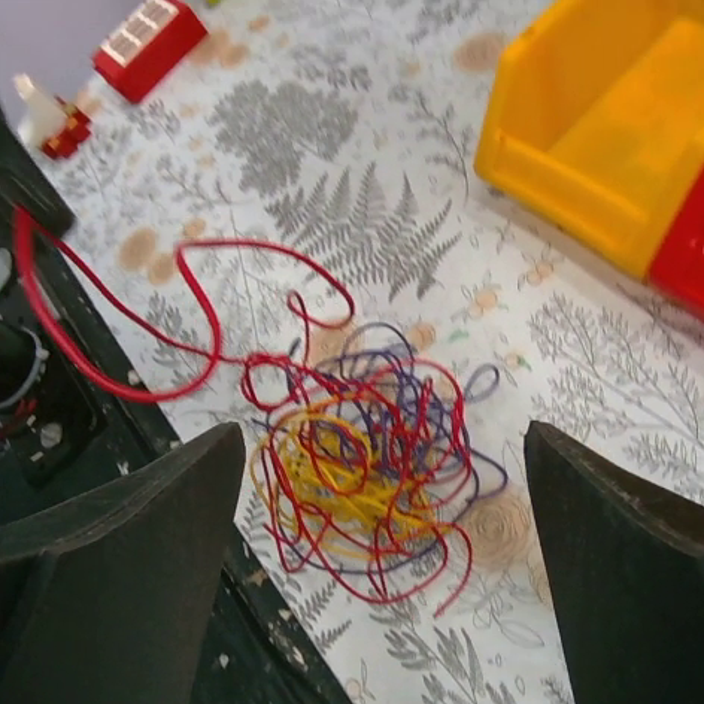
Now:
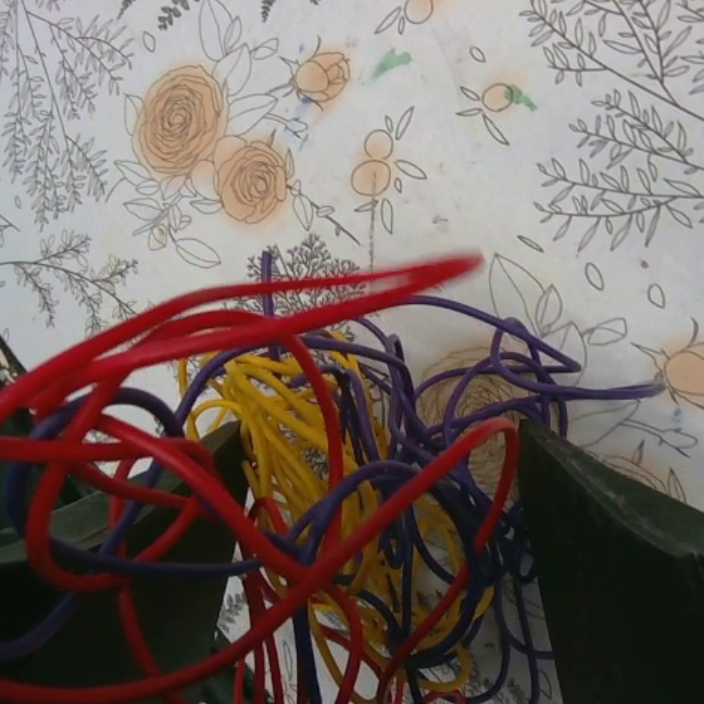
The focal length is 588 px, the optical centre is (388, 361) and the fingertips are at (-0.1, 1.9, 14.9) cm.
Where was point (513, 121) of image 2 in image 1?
[520, 374]
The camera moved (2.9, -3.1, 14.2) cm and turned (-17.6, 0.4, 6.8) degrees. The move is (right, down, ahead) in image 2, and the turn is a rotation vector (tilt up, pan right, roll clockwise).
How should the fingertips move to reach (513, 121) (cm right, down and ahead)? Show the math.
Match in image 1: (520, 374)
Lens distortion: small
With the camera's turn undone = (520, 374) rotated by (17.6, -0.4, -6.8) degrees = (511, 173)
Shift in y = 173 − 121 = 52 px
Pixels from centre = 173 − 361 = -188 px
Depth = (focal length × move down − pixels from centre × move ahead) / shift = (588 × (-3.1) − (-188) × 14.2) / 52 = (-1822.8 − (-2669.6)) / 52 = 846.8 / 52 = 16.3 cm
Right of the camera = (x − centre x) × depth / focal length = (513 − 388) × 16.3 / 588 = 3.5 cm
Down from the camera = (y − centre y) × depth / focal length = (121 − 361) × 16.3 / 588 = -6.7 cm
Offset = (right, down, depth) − fingertips = (3.5, -6.7, 16.3) − (-0.1, 1.9, 14.9) = (3.6, -8.6, 1.4) cm
Would closing now pinch that exact spot? no
